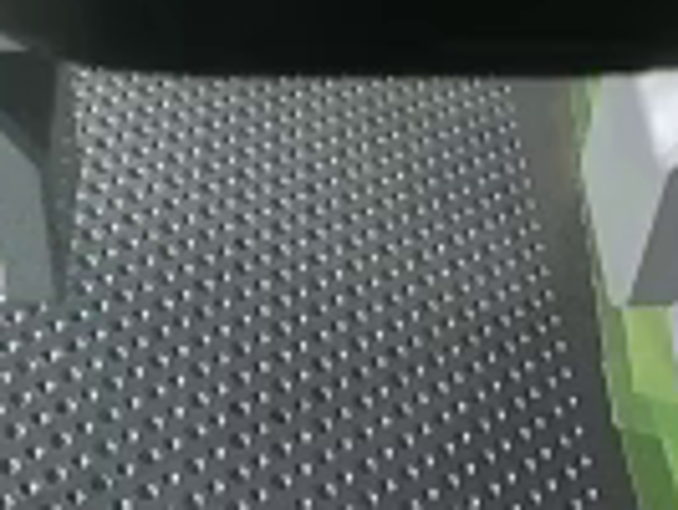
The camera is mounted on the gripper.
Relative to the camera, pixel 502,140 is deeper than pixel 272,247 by 0.144 meters.
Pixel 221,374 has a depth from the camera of 0.729 meters.
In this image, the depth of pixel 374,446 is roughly 0.722 meters.
